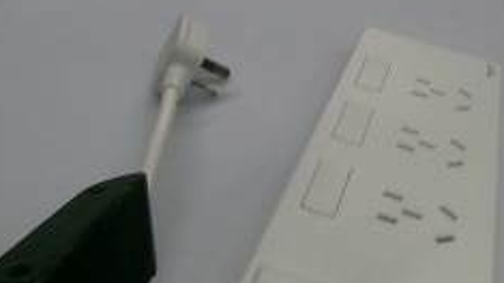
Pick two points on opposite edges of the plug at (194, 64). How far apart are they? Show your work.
True size: about 3.7 cm
Edges: (163, 49), (226, 80)
Size in the image = sqrt((226 - 163)^2 + (80 - 49)^2) = 70 px
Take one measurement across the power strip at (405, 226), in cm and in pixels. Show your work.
True size: about 8.9 cm
Edges: (272, 221), (495, 230)
Size in the image = sqrt((495 - 272)^2 + (230 - 221)^2) = 223 px
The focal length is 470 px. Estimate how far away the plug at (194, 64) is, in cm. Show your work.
Depth = focal length * true size / size in the image = 470 * 3.7 / 70 = 24.8 cm
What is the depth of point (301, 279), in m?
0.158
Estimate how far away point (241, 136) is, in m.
0.241
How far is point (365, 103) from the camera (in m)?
0.231
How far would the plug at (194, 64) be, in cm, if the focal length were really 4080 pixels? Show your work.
Depth = focal length * true size / size in the image = 4080 * 3.7 / 70 = 215.7 cm
